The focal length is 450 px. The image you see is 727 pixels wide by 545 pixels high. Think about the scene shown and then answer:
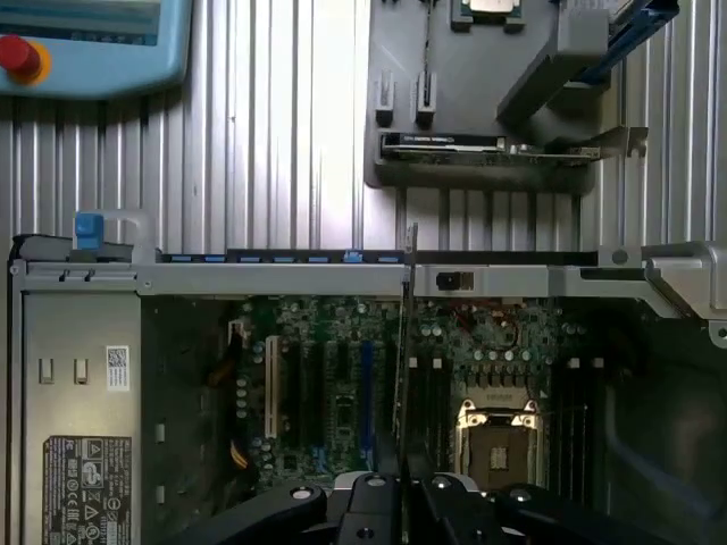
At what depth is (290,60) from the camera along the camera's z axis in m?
0.411

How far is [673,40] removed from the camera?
0.406 meters

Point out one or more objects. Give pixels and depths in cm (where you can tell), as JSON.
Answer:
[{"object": "motherboard", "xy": [341, 375], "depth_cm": 39.5}, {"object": "blue pendant", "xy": [81, 47], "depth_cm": 37.3}, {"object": "ram", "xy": [407, 328]}]

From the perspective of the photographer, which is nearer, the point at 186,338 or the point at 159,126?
the point at 186,338

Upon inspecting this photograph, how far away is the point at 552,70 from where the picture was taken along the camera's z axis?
0.960 ft

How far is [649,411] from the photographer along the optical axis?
0.329 m

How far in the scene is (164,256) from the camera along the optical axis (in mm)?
405

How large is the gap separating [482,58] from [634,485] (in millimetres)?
378

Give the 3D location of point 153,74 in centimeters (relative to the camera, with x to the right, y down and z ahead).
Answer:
(-17.6, -17.2, 37.4)

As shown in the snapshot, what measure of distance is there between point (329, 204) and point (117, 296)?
21.1 centimetres

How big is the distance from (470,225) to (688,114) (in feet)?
0.739

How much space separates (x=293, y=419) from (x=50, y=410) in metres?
0.191

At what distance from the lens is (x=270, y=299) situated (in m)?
0.395

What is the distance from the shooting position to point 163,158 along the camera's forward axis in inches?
16.24

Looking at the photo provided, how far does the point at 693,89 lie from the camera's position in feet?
1.331

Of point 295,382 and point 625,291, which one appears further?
point 295,382

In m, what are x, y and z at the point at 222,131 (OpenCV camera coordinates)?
(-0.130, -0.136, 0.412)

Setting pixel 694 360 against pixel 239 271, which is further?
pixel 694 360
